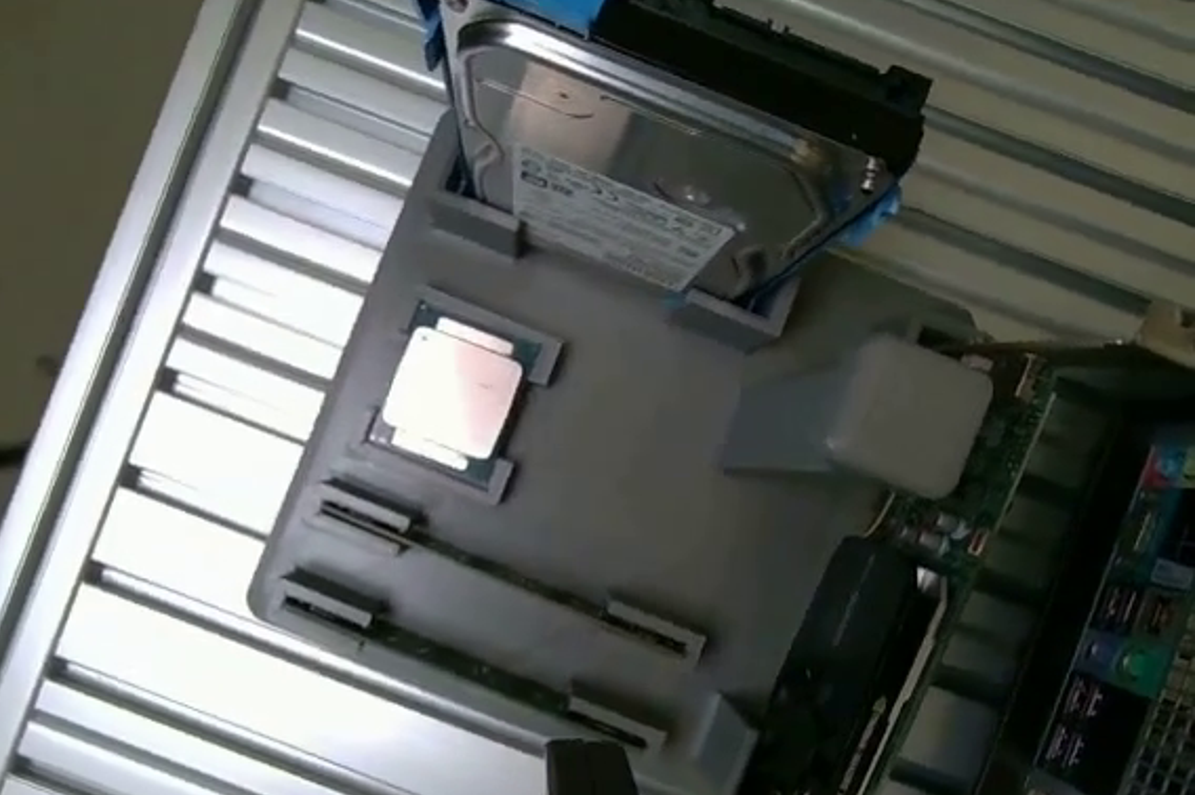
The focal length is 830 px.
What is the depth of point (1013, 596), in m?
0.315
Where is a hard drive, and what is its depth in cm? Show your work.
Location: (670, 139)
Endpoints: (430, 26), (876, 224)
Span in the image = √((876 − 430)² + (224 − 26)²) = 488 px
Physical span ≈ 10.8 cm
Depth = focal length × physical span / span in the image = 830 × 10.8 / 488 = 18.4 cm
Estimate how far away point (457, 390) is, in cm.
29.5
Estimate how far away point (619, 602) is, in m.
0.290
